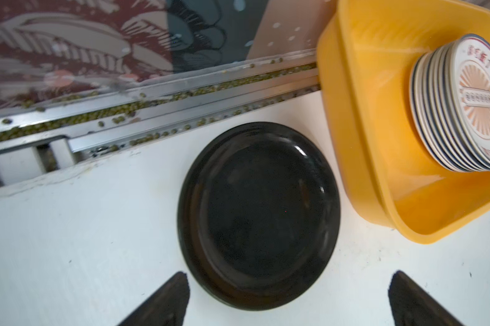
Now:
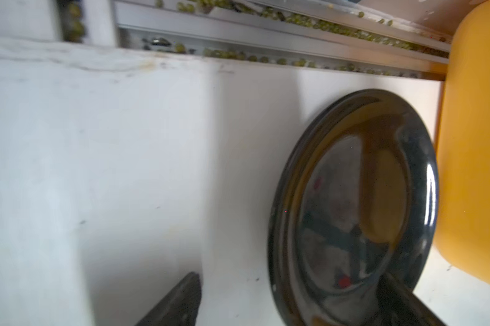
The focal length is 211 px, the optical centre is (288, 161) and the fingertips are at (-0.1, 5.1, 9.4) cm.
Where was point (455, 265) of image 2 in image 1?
[372, 221]
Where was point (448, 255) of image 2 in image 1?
[363, 216]
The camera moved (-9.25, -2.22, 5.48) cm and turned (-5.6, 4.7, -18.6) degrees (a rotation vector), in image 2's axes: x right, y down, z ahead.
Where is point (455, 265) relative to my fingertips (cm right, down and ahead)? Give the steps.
Same point in image 1: (372, 221)
Lens distortion: small
With the camera's turn undone = (372, 221) rotated by (5.6, -4.7, 18.6) degrees = (332, 218)
Disparity in x = 332 − 455 = -123 px
Pixels from centre = 332 − 288 = 44 px
Depth = (focal length × move right − pixels from centre × move ahead) ÷ disparity = (211 × (-9.25) − 44 × 5.48) ÷ (-123) = (-1951.75 − 241.12) ÷ (-123) = -2192.87 ÷ (-123) = 17.8 cm
Right of the camera ≈ 14.1 cm
Down from the camera ≈ 8.2 cm
From the fingertips = (right, down, depth) − fingertips = (14.1, 8.2, 17.8) − (-0.1, 5.1, 9.4) = (14.2, 3.1, 8.4) cm
Between the fingers? no
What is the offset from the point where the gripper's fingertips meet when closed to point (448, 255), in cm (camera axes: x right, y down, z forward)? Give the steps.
Same point in image 1: (363, 216)
Lens distortion: small
With the camera's turn undone = (363, 216) rotated by (5.6, -4.7, 18.6) degrees = (326, 211)
Disparity in x = 326 − 448 = -122 px
Pixels from centre = 326 − 288 = 38 px
Depth = (focal length × move right − pixels from centre × move ahead) ÷ disparity = (211 × (-9.25) − 38 × 5.48) ÷ (-122) = (-1951.75 − 208.24) ÷ (-122) = -2159.99 ÷ (-122) = 17.7 cm
Right of the camera ≈ 13.5 cm
Down from the camera ≈ 7.4 cm
From the fingertips = (right, down, depth) − fingertips = (13.5, 7.4, 17.7) − (-0.1, 5.1, 9.4) = (13.6, 2.3, 8.3) cm
Between the fingers? no
